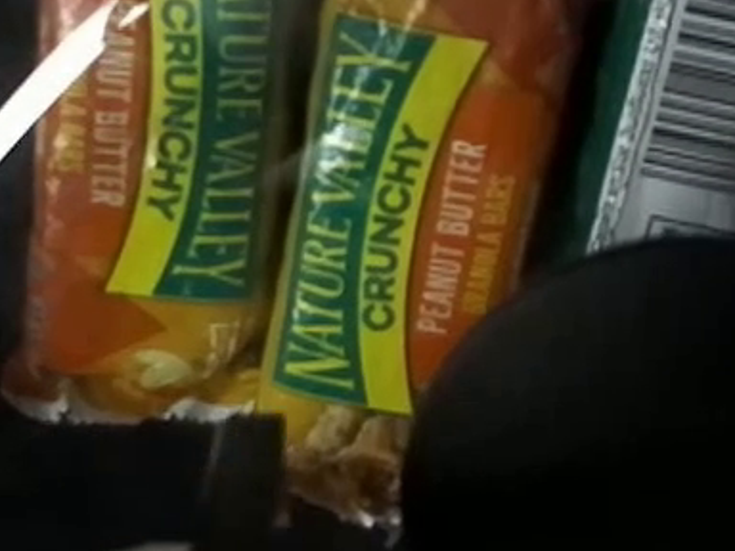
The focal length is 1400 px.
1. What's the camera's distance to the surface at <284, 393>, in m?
0.239
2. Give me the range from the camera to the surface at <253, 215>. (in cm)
22.8
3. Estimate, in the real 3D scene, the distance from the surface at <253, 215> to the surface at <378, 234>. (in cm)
2.1
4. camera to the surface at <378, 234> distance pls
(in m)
0.221
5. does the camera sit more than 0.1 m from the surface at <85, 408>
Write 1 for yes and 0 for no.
1
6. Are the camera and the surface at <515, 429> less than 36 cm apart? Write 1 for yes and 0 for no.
1
